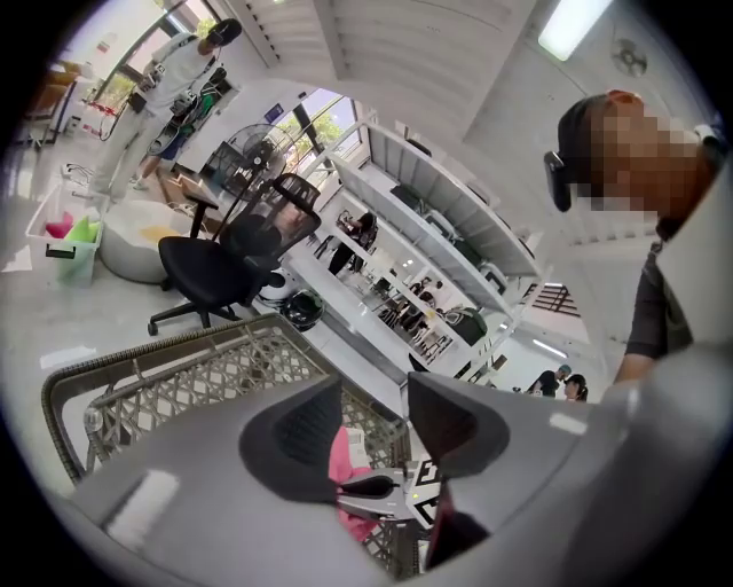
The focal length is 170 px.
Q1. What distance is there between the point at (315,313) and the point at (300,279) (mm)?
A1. 396

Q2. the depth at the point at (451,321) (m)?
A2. 1.259

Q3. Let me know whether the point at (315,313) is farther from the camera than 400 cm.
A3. no

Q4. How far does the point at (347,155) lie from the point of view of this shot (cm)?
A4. 609.8

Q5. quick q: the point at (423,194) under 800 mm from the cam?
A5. no

